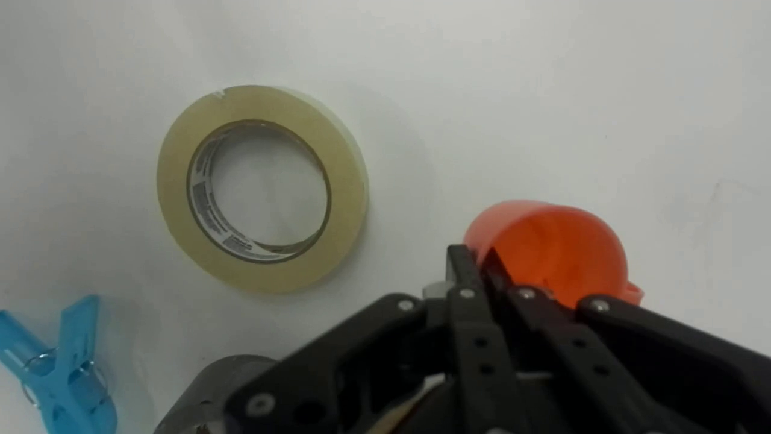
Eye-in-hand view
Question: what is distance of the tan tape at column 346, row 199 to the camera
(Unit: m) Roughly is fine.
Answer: 0.25 meters.

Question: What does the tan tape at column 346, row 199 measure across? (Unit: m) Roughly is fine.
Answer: 0.12 meters.

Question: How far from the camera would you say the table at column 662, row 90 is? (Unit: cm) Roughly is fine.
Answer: 24 centimeters.

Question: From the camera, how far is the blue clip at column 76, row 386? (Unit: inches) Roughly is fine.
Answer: 12 inches.

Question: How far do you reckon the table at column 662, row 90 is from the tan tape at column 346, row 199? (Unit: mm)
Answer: 181 millimeters.

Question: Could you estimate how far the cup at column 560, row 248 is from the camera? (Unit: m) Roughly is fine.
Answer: 0.20 meters.

